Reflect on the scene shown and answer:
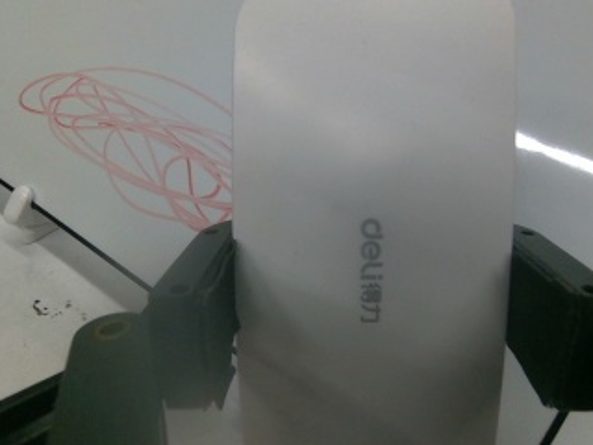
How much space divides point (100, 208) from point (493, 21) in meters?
0.203

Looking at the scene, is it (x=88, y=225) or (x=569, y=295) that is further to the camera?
(x=88, y=225)

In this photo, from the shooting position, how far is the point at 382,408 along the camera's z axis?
0.086 metres

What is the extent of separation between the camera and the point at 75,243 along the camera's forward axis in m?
0.255

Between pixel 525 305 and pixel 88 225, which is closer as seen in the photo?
pixel 525 305

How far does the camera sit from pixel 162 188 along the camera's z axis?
20.6 cm

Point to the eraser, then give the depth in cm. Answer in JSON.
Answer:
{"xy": [371, 230], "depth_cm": 8.1}

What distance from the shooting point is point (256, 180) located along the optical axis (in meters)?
0.086

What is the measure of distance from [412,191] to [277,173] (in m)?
0.028

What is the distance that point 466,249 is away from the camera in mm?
80

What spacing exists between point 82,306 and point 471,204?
8.49 inches

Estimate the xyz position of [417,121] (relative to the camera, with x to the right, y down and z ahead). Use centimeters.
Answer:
(2.5, -2.0, 8.0)

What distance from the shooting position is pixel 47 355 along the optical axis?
0.206m

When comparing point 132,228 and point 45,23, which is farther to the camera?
point 45,23

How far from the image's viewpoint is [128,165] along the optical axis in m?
0.214

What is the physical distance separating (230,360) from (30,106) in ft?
0.758

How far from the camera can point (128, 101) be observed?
217mm

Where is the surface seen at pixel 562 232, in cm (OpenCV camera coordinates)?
(9.6, 0.4, 13.8)

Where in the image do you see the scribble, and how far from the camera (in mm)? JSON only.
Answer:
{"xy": [130, 139], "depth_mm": 215}
